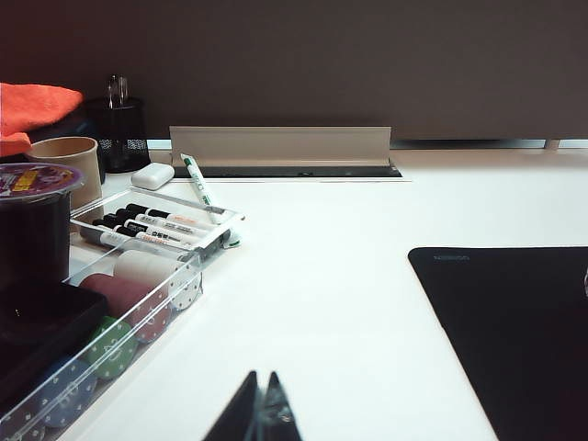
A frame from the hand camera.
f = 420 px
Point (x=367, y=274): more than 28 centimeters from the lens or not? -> yes
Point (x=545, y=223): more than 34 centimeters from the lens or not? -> yes
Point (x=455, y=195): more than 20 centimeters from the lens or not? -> yes
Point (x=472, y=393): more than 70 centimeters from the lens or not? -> no
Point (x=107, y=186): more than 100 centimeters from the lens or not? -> no
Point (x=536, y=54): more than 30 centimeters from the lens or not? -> yes
